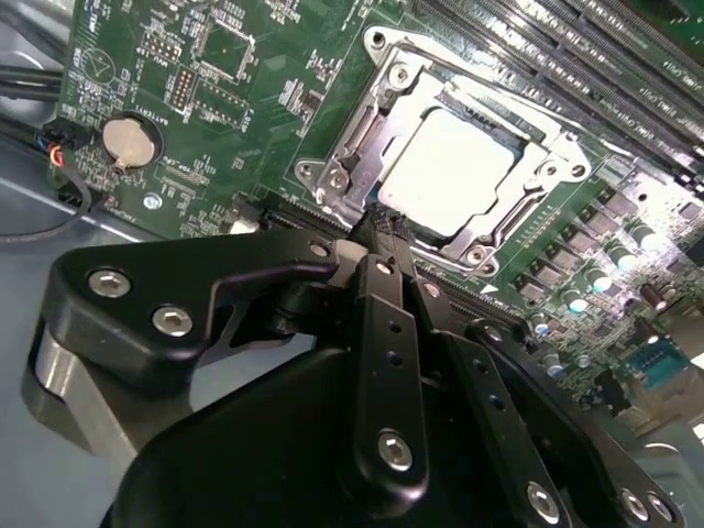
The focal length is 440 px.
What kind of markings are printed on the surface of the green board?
The green board has white printed lines, outlines and small lettering on it.
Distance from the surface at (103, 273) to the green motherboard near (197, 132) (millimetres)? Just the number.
115
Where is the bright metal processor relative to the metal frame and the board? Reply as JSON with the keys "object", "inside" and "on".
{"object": "processor", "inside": "metal frame", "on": "green board"}
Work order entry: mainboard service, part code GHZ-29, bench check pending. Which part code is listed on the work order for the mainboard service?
The part code listed is GHZ-29.
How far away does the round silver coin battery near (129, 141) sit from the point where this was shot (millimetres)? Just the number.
169
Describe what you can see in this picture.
A black robotic gripper reaches over a green computer motherboard with a processor socket, memory slots and a round coin battery.
